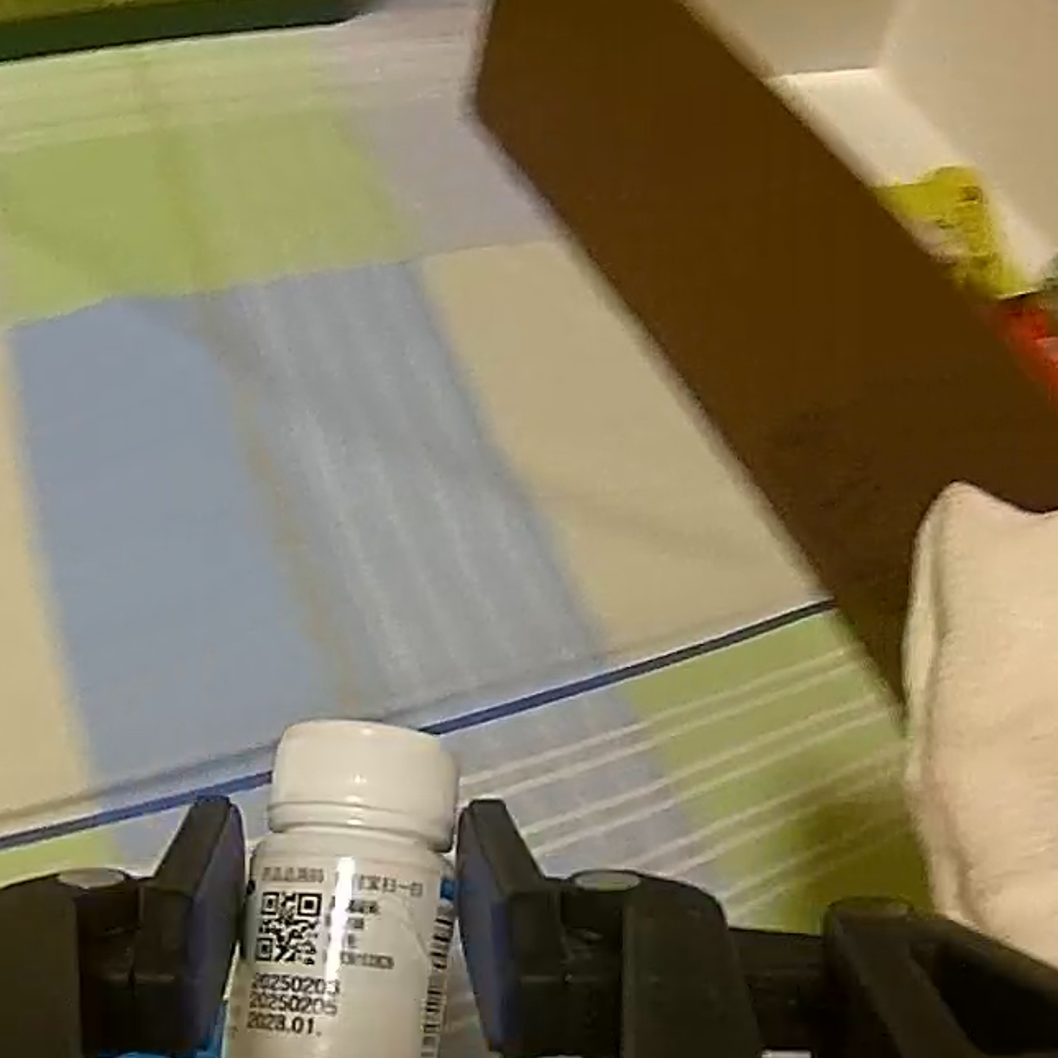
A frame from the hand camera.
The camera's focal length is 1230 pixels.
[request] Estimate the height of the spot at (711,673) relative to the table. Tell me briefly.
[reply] It's 0.0 cm up.
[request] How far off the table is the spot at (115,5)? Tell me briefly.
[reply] It's 2.1 cm up.
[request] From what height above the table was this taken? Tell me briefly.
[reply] The camera is at 28.5 cm.
